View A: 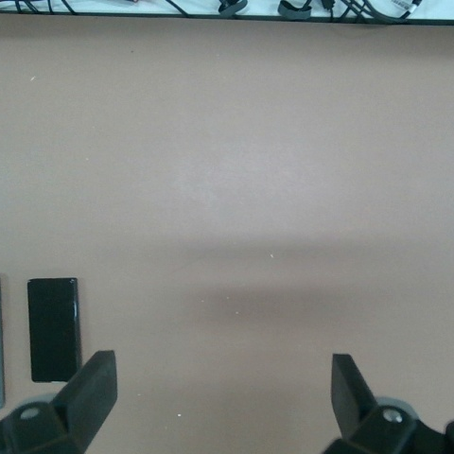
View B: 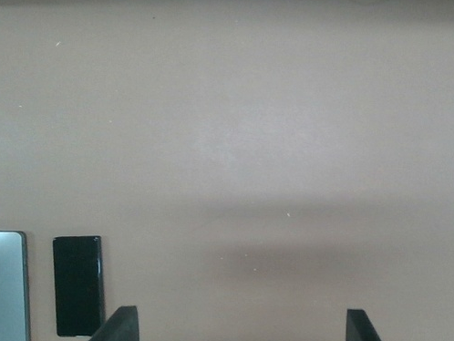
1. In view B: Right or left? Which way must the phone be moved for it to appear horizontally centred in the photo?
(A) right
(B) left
A
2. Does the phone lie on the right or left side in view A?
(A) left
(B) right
A
